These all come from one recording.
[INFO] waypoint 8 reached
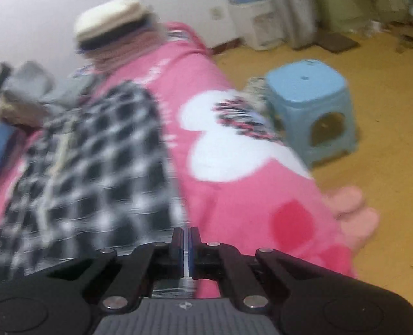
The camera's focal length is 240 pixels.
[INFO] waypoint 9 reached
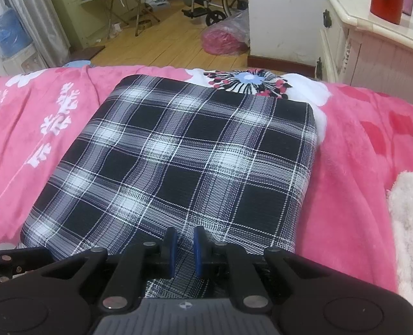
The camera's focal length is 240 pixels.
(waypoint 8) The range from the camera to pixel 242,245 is 19.6 centimetres.
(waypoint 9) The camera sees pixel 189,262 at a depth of 13.2 centimetres.
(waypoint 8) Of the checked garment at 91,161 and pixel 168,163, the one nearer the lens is pixel 168,163.
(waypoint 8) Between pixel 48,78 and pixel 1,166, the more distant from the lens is pixel 48,78.
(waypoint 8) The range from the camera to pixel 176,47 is 59.5 centimetres.
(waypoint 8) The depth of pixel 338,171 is 75.8 centimetres.
